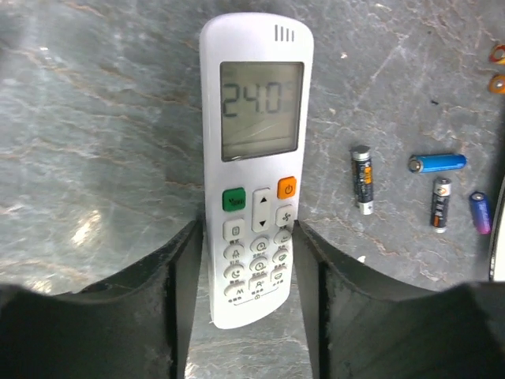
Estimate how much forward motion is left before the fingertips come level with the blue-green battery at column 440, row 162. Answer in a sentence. To be level with the blue-green battery at column 440, row 162, the gripper must still advance 2.1in.
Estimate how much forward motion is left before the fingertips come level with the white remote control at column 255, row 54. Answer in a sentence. To be level with the white remote control at column 255, row 54, the gripper must still advance 1.0in.
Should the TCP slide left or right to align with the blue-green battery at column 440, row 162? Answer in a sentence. With respect to the fingers, the blue-green battery at column 440, row 162 is located on the right.
